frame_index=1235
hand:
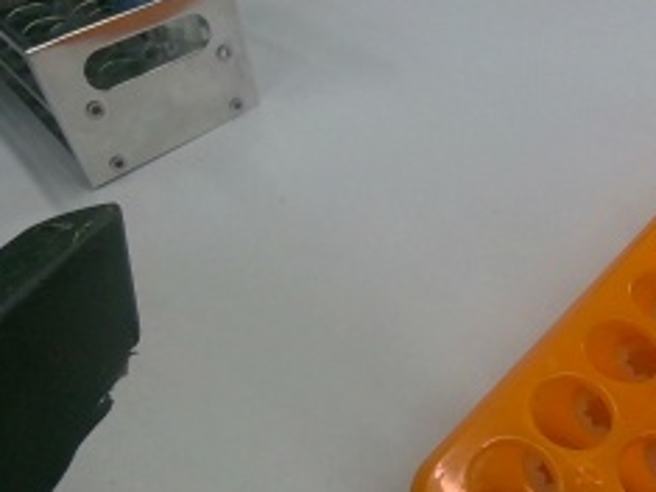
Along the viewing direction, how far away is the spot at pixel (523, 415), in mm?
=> 139
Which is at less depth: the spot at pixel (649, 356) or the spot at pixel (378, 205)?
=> spot at pixel (649, 356)
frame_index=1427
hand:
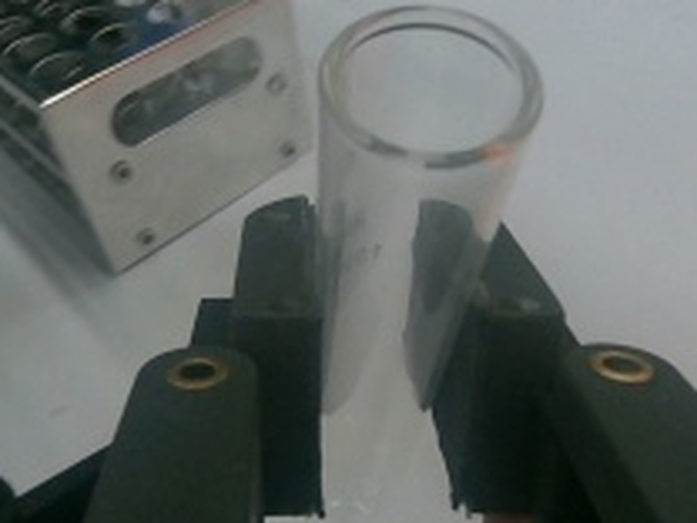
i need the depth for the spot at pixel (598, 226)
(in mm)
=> 259
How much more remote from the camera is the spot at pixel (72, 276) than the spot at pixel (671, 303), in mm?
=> 43
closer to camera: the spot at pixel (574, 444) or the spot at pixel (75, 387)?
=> spot at pixel (574, 444)
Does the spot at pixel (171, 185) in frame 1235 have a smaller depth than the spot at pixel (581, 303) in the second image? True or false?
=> False
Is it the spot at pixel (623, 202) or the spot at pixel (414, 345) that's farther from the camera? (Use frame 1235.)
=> spot at pixel (623, 202)
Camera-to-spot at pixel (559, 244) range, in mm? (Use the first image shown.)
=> 238
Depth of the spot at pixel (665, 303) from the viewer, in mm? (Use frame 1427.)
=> 231
